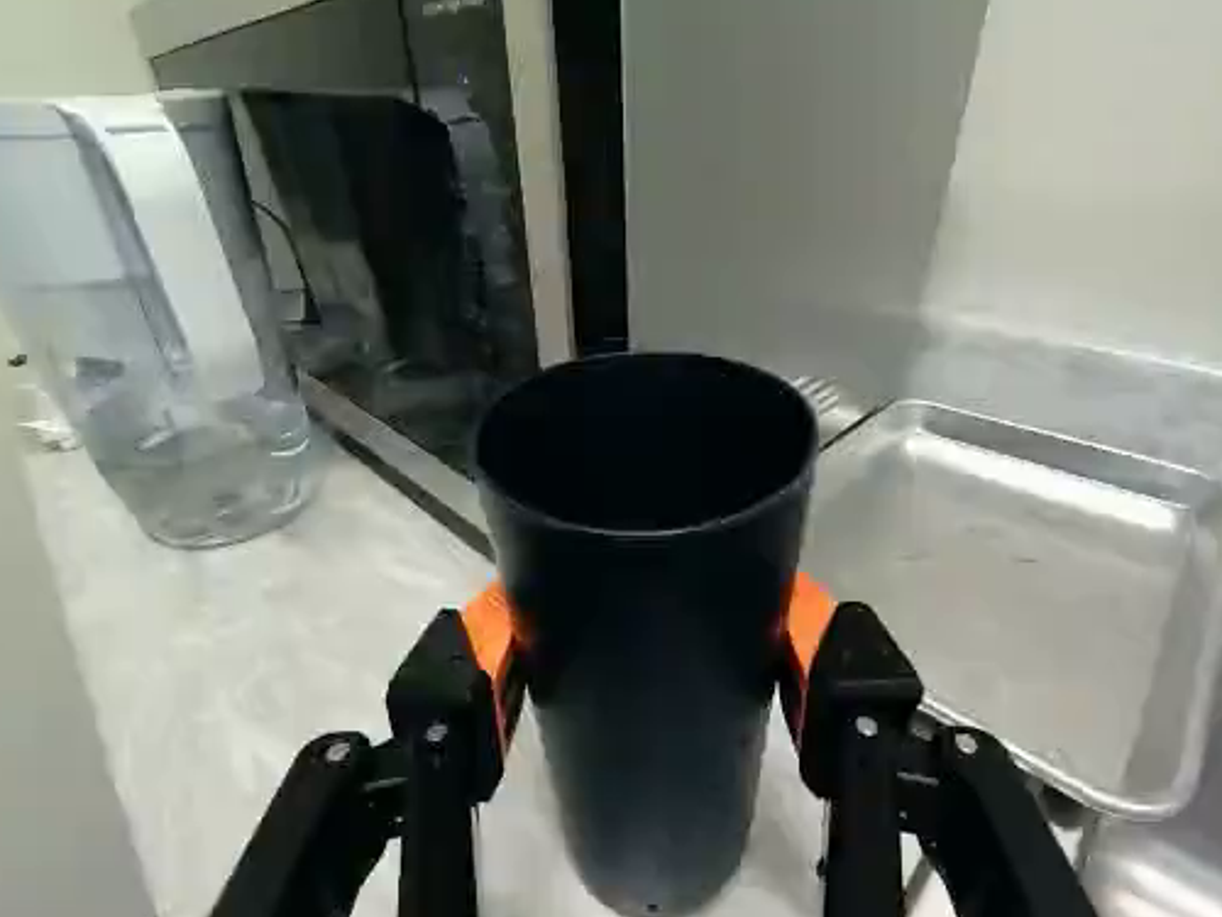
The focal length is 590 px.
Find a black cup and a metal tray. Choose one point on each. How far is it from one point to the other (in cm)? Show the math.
Black cup: at (648, 700), depth: about 12.3 cm
Metal tray: at (1015, 575), depth: about 35.8 cm
Difference across the image: about 22.7 cm
Depth difference = 35.8 - 12.3 = 23.5 cm
Total distance = sqrt(difference across the image^2 + depth difference^2) = sqrt(22.7^2 + 23.5^2) = 32.7 cm
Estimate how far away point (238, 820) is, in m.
0.235
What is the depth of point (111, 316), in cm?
29.7
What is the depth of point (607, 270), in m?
0.217
